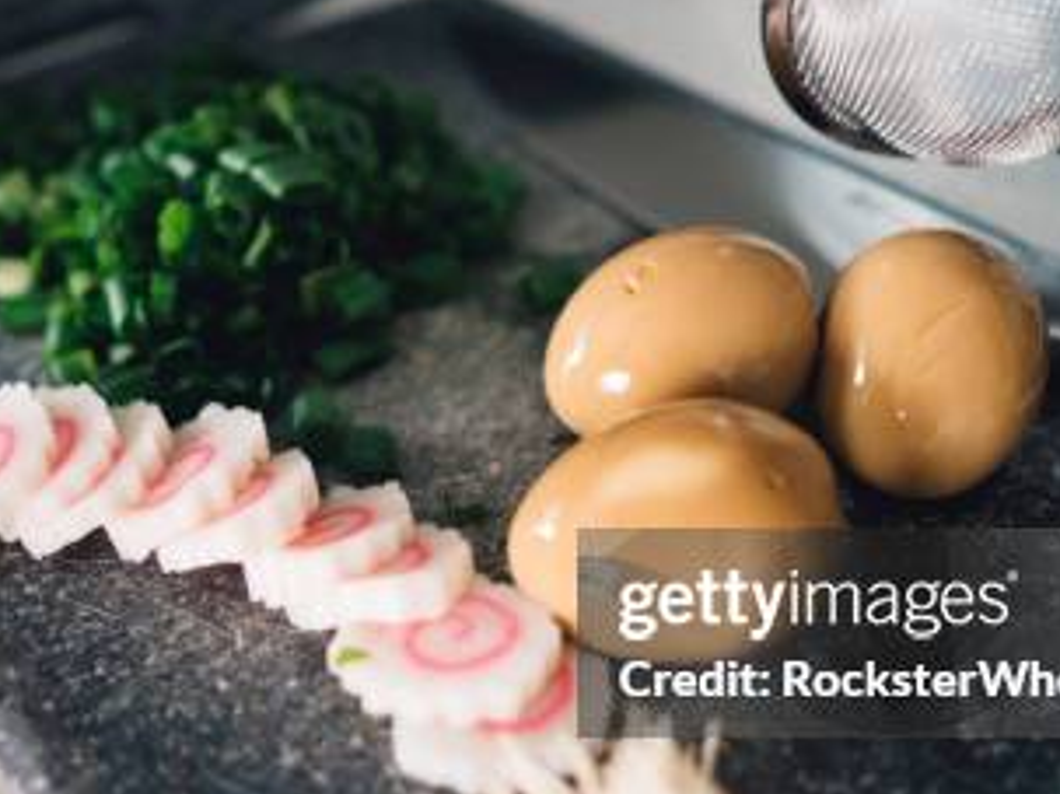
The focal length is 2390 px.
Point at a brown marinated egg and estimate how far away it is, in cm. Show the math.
Pixel: (669, 487)
Opposite edges: (512, 533), (816, 445)
Apparent size = √((816 - 512)² + (533 - 445)²) = 316 px
Real size ≈ 5.1 cm
Depth = focal length · real size / apparent size = 2390 · 5.1 / 316 = 38.6 cm
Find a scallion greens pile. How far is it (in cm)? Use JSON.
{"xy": [215, 236], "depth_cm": 46.7}
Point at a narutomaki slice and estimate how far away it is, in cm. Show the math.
Pixel: (453, 659)
Opposite edges: (337, 676), (561, 641)
Apparent size = √((561 - 337)² + (676 - 641)²) = 227 px
Real size ≈ 3.6 cm
Depth = focal length · real size / apparent size = 2390 · 3.6 / 227 = 37.9 cm
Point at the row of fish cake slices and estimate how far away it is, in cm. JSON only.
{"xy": [281, 547], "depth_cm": 41.0}
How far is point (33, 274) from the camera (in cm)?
49.0
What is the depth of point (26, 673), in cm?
40.4
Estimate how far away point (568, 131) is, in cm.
53.5
